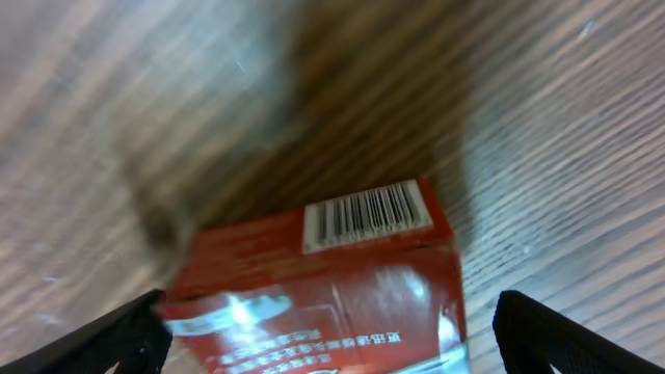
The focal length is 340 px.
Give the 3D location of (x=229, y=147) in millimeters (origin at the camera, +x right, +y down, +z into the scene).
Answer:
(-27, -10, 90)

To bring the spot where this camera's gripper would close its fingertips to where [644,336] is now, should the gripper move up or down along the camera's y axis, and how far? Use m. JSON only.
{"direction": "down", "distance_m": 0.023}

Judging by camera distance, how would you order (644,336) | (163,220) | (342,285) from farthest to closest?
1. (644,336)
2. (163,220)
3. (342,285)

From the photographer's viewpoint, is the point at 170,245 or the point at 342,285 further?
the point at 170,245

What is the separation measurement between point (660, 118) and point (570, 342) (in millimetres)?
66

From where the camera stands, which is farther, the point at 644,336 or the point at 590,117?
the point at 644,336

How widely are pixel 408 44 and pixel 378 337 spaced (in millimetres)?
71

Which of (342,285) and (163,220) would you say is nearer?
(342,285)

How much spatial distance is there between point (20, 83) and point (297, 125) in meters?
0.07

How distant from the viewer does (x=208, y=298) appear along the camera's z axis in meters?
0.08

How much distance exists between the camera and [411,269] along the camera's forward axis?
0.07 metres

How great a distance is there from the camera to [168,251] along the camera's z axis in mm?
107

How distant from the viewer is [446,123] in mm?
88

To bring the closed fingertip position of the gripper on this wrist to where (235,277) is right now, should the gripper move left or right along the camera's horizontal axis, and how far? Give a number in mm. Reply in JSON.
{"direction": "left", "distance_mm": 23}

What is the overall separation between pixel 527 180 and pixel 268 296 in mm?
78

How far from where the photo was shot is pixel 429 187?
9.0cm

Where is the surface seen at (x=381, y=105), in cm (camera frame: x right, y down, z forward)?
(1.3, -2.0, 8.5)

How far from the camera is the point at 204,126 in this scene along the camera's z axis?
87 mm

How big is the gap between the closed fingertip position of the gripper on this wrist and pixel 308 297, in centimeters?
2.0

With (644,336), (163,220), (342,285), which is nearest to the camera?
(342,285)

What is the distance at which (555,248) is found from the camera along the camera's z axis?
0.11m

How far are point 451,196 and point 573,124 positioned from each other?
0.04 meters

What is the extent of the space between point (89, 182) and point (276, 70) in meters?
0.06

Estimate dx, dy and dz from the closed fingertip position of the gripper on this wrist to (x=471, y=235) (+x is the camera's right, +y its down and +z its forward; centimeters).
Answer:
(4.4, -1.9, 1.0)

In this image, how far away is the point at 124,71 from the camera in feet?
0.26

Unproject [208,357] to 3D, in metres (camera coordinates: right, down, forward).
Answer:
(-0.031, 0.044, 0.086)

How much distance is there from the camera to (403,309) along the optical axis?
7.9cm
